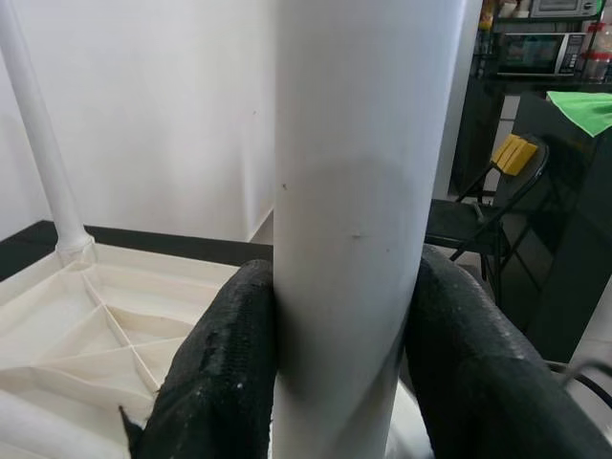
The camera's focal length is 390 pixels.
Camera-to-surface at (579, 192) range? around 97.8 cm
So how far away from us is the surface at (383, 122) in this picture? around 6.2 cm
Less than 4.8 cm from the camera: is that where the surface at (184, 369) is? nope
